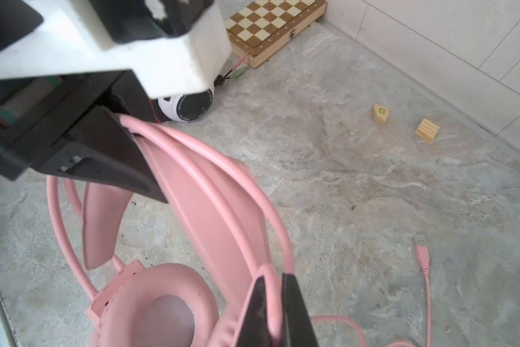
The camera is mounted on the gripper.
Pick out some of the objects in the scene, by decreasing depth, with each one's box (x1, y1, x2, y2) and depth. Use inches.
small wooden block: [373, 104, 390, 125], 19.3 in
small wooden block: [415, 118, 440, 143], 18.6 in
pink cable: [120, 115, 260, 277], 5.5 in

